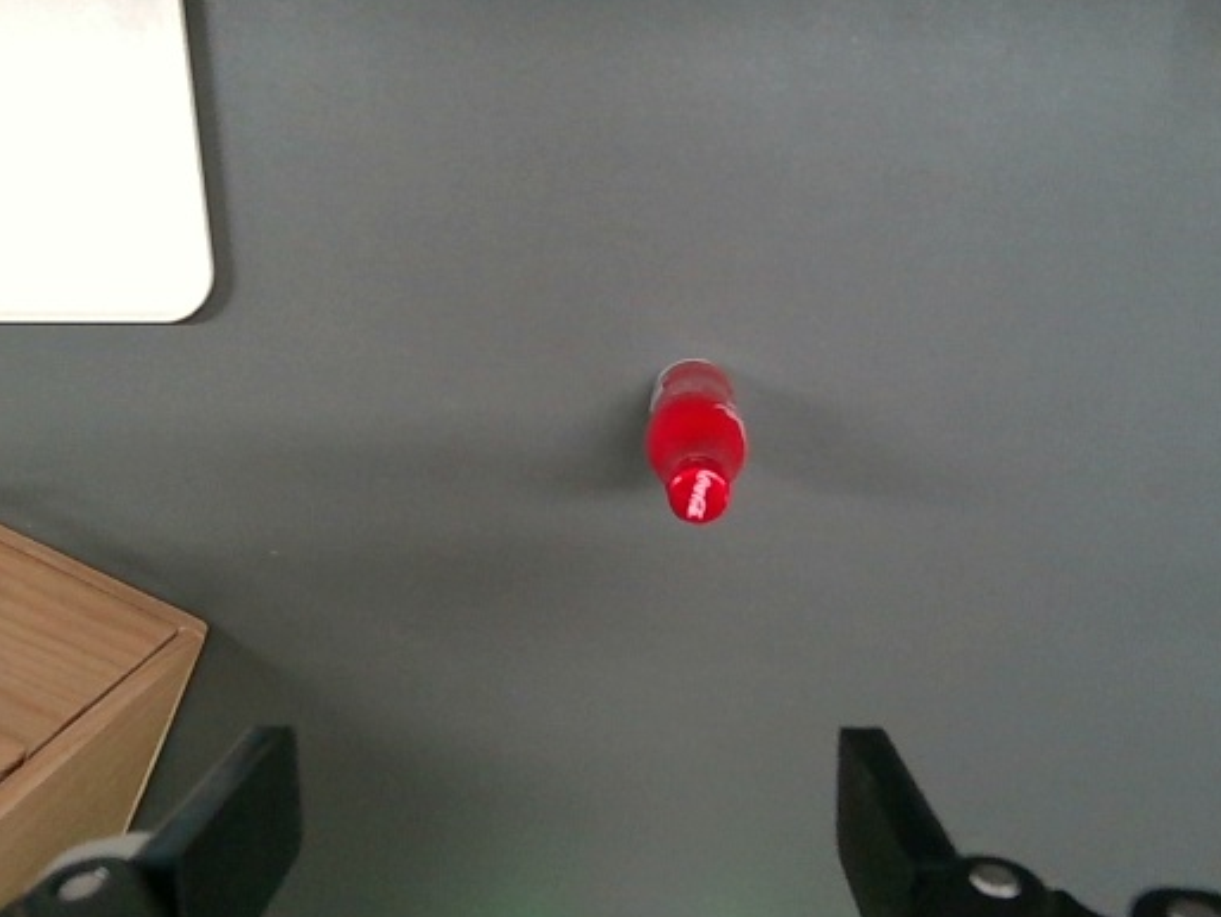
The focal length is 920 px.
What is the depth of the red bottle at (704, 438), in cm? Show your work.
True span ≈ 5.1 cm
Edges: (648, 453), (745, 429)
Span in pixels = √((745 − 648)² + (453 − 429)²) = 100 px
Distance from the camera = focal length × true span / span in pixels = 920 × 5.1 / 100 = 46.9 cm
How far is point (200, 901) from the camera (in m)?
0.110
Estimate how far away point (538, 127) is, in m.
0.547
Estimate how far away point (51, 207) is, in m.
0.572
